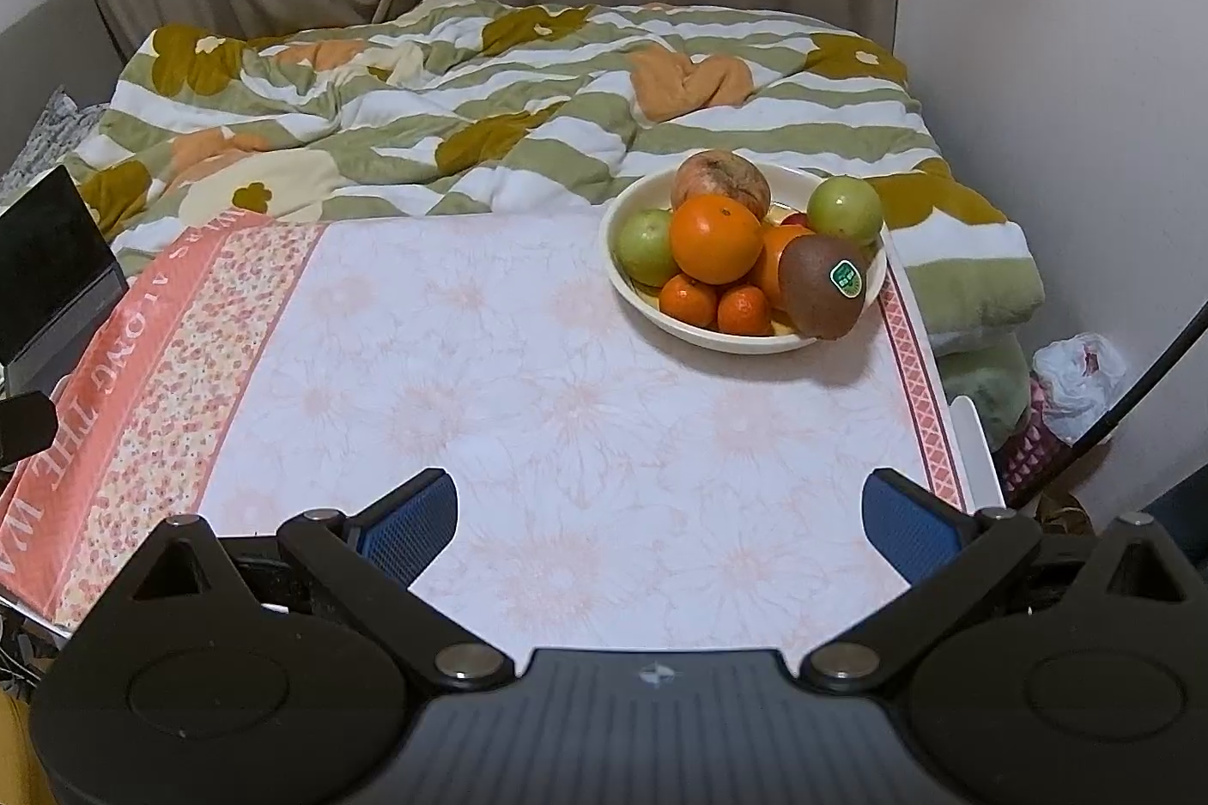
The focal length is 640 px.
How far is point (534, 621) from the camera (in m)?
0.29
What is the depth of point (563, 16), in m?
1.30
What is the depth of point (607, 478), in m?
0.35
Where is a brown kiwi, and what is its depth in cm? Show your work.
Position in the image: (819, 269)
Edges: (820, 338), (824, 235)
Size in pixels = √((824 − 820)² + (338 − 235)²) = 103 px
Physical size ≈ 6.0 cm
Depth = focal length × physical size ÷ size in pixels = 640 × 6.0 ÷ 103 = 37.3 cm
